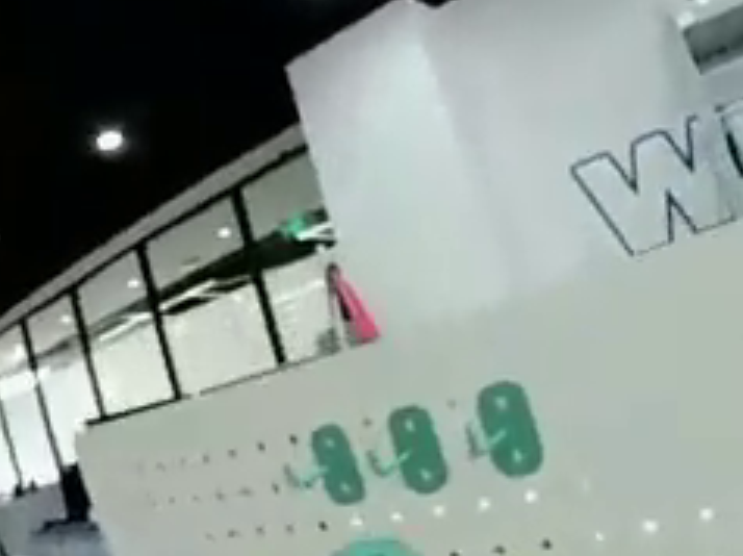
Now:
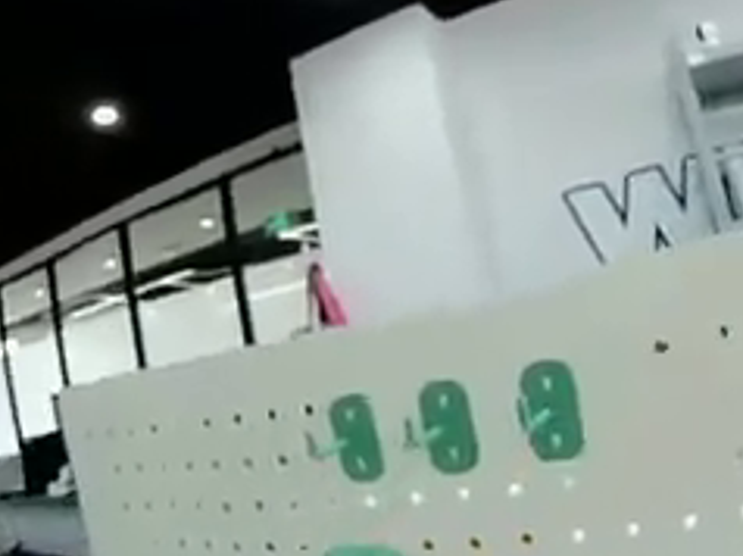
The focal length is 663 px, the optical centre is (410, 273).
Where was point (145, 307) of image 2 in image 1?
[172, 322]
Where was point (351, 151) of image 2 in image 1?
[355, 148]
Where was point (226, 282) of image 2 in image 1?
[249, 289]
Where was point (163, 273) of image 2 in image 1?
[187, 286]
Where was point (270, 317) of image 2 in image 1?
[295, 320]
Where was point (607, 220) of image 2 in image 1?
[617, 190]
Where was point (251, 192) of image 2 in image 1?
[263, 197]
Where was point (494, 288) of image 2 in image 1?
[512, 269]
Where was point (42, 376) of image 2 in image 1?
[76, 402]
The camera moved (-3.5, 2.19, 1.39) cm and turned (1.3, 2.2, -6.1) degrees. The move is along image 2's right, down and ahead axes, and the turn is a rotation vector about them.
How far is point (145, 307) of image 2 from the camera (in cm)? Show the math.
In image 1: (172, 322)
Lens distortion: too large to triangulate
Depth ≈ 450.7 cm
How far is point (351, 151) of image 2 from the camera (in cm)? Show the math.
In image 1: (355, 148)
Lens distortion: small
With the camera's turn undone = (355, 148) rotated by (-1.3, -2.2, 6.1) degrees = (342, 157)
Shift in x = 342 − 351 = -9 px, too small to triangulate
Depth ≈ 289.0 cm
